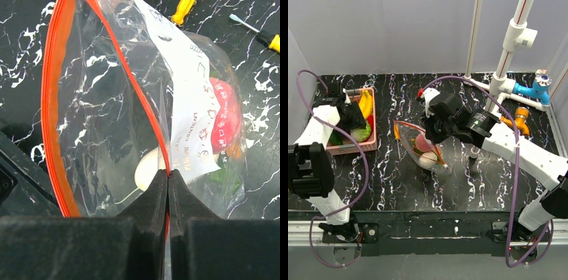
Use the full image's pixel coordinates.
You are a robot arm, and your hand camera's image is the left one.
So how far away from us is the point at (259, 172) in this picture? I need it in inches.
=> Looks like 13.5 in.
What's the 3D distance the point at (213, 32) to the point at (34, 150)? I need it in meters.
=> Around 0.332 m, point to point.
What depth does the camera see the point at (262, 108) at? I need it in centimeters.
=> It's 33.8 cm away.
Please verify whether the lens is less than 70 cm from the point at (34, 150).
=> Yes
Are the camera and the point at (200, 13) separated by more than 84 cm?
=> No
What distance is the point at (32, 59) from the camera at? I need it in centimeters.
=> 42.5 cm or so.
